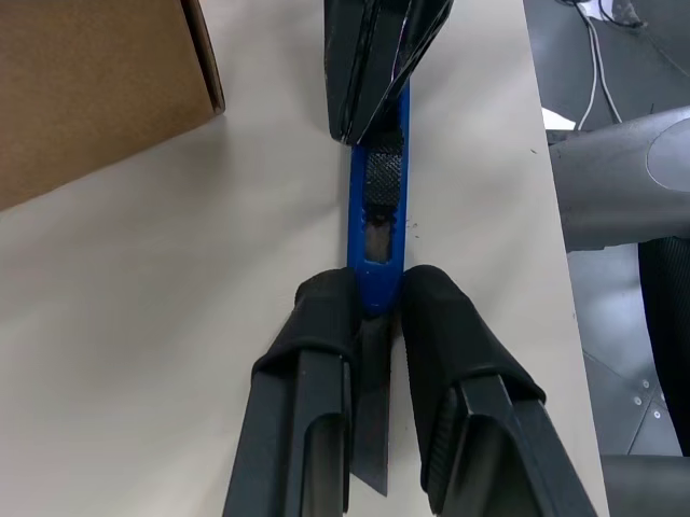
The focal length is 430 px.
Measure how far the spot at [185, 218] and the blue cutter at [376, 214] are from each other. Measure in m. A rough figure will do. 0.05 metres
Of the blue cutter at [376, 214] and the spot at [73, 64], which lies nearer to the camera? The spot at [73, 64]
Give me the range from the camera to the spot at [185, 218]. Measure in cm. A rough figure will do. 11 centimetres
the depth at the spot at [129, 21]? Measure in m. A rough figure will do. 0.08 metres
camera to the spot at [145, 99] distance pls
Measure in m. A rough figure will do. 0.10 metres
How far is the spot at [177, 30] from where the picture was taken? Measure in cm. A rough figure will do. 9 centimetres
